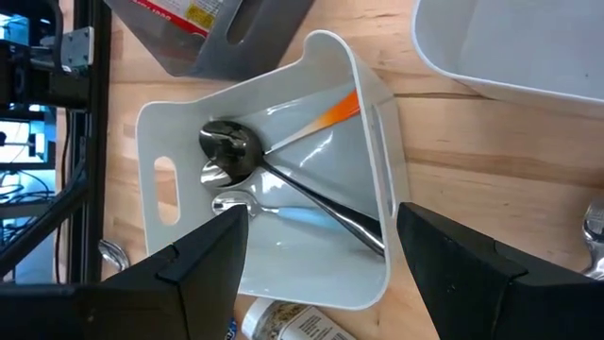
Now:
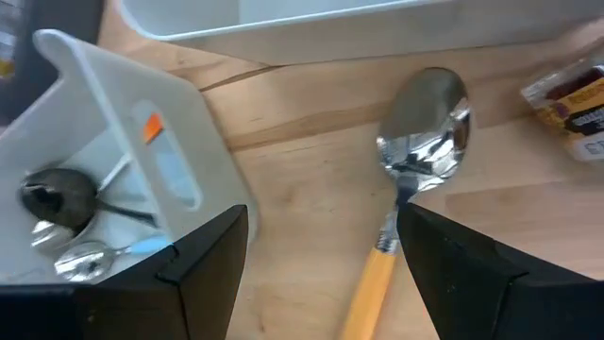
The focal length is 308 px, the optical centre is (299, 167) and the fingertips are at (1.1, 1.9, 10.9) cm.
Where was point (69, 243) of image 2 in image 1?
[228, 187]
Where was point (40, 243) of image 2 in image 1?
[207, 180]
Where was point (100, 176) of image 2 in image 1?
[269, 140]
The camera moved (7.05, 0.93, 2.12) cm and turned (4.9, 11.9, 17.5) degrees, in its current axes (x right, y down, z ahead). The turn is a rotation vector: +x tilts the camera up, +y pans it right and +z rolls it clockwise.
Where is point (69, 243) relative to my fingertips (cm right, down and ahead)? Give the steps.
In image 1: (228, 187)
Lens distortion: small
Corrected for the turn = (228, 187) rotated by (-4.9, -11.9, -17.5) degrees = (170, 248)
Shift in x = 170 − 69 = 101 px
Pixels from centre = 170 − 299 = -129 px
Depth = (focal length × move right − pixels from centre × move ahead) ÷ shift = (308 × 7.05 − (-129) × 2.12) ÷ 101 = (2171.4 − (-273.48)) ÷ 101 = 2444.88 ÷ 101 = 24.2 cm
Right of the camera ≈ -18.4 cm
Down from the camera ≈ 6.1 cm
Offset = (right, down, depth) − fingertips = (-18.4, 6.1, 24.2) − (1.1, 1.9, 10.9) = (-19.5, 4.2, 13.3) cm
Is that point where the fingertips would close? no
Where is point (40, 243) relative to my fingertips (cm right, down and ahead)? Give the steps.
In image 1: (207, 180)
Lens distortion: small
Corrected for the turn = (207, 180) rotated by (-4.9, -11.9, -17.5) degrees = (145, 249)
Shift in x = 145 − 40 = 105 px
Pixels from centre = 145 − 299 = -154 px
Depth = (focal length × move right − pixels from centre × move ahead) ÷ shift = (308 × 7.05 − (-154) × 2.12) ÷ 105 = (2171.4 − (-326.48)) ÷ 105 = 2497.88 ÷ 105 = 23.8 cm
Right of the camera ≈ -20.4 cm
Down from the camera ≈ 6.0 cm
Offset = (right, down, depth) − fingertips = (-20.4, 6.0, 23.8) − (1.1, 1.9, 10.9) = (-21.5, 4.1, 12.9) cm
Is that point where the fingertips would close? no
